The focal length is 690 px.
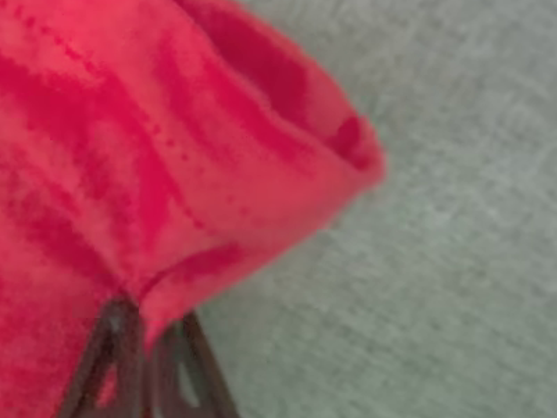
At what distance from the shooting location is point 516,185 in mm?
92

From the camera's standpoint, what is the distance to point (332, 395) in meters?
0.088

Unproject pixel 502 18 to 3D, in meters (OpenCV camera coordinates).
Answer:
(0.026, -0.022, 0.089)

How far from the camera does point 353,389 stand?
0.089 meters

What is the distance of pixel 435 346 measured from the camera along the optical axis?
3.57 inches

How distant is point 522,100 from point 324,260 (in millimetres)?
31

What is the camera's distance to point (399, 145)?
0.087m

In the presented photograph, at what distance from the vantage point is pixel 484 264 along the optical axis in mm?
91

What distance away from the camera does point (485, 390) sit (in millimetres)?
93

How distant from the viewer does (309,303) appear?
8.6 cm

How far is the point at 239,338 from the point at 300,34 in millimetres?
38

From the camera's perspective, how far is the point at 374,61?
0.086 m

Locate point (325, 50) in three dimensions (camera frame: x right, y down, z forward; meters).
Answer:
(0.005, -0.018, 0.084)

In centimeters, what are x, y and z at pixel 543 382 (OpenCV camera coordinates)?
(3.4, 2.3, 9.5)

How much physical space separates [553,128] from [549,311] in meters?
0.023
